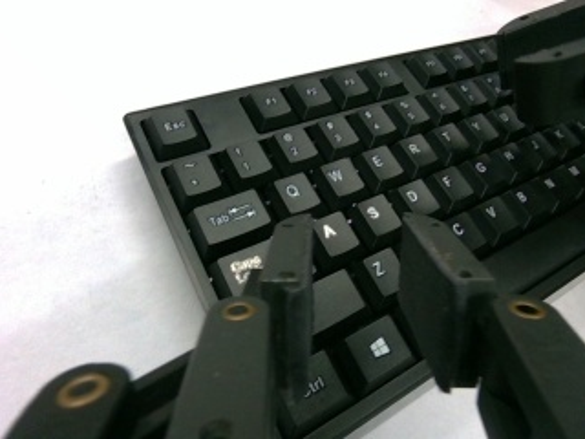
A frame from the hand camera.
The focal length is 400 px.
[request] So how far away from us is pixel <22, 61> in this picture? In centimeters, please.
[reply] 17.1 centimeters
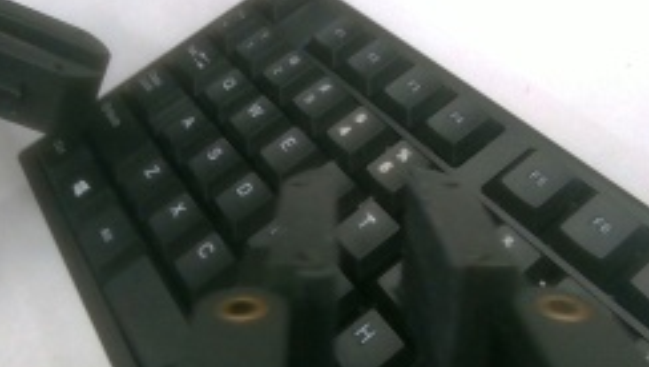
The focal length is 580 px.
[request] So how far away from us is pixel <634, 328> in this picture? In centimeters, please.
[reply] 12.4 centimeters
